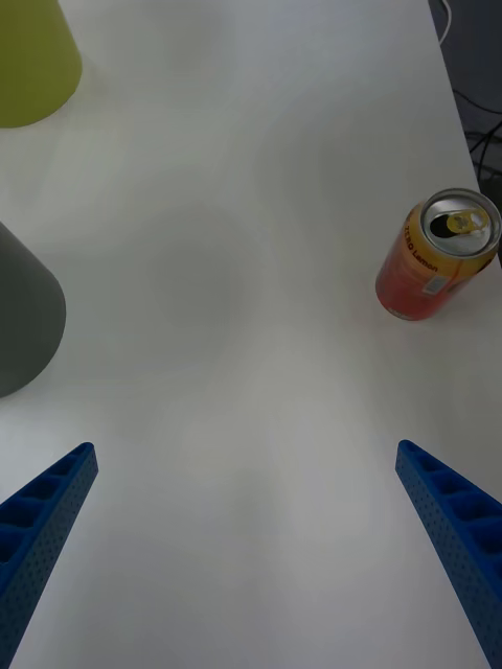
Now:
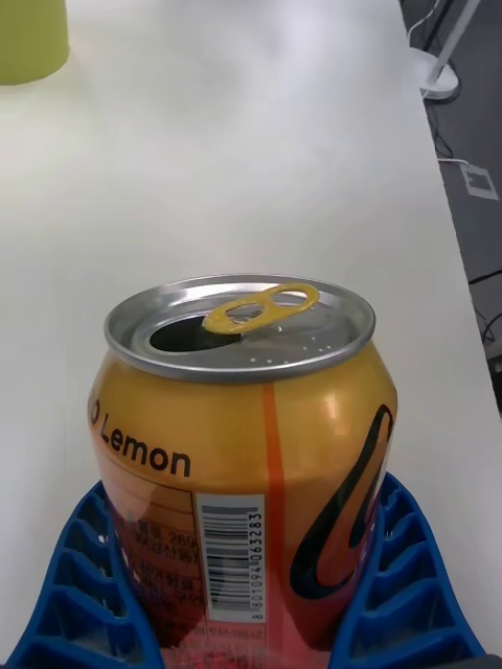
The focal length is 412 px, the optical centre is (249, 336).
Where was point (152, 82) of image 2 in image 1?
[154, 54]
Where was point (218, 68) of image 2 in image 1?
[203, 8]
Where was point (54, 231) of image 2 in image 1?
[136, 227]
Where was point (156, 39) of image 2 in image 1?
[140, 0]
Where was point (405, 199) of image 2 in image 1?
[404, 87]
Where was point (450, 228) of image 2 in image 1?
[451, 103]
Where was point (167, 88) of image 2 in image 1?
[168, 55]
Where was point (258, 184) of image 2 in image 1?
[270, 126]
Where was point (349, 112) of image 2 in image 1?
[337, 3]
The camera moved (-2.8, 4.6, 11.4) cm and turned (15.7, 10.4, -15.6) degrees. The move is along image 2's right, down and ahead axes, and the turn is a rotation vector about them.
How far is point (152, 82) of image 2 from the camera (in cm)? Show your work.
In image 1: (154, 54)
Lens distortion: small
Corrected for the turn = (154, 54) rotated by (-15.7, -10.4, 15.6) degrees = (150, 166)
Disparity in y = 166 - 82 = 84 px
Pixels from centre = 166 - 336 = -170 px
Depth = (focal length × move down - pixels from centre × move ahead) / disparity = (412 × 4.6 - (-170) × 11.4) / 84 = (1895.2 - (-1938)) / 84 = 3833.2 / 84 = 45.6 cm
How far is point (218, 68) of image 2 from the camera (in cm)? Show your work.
In image 1: (203, 8)
Lens distortion: small
Corrected for the turn = (203, 8) rotated by (-15.7, -10.4, 15.6) degrees = (204, 149)
Disparity in y = 149 - 68 = 81 px
Pixels from centre = 149 - 336 = -187 px
Depth = (focal length × move down - pixels from centre × move ahead) / disparity = (412 × 4.6 - (-187) × 11.4) / 81 = (1895.2 - (-2131.8)) / 81 = 4027 / 81 = 49.7 cm
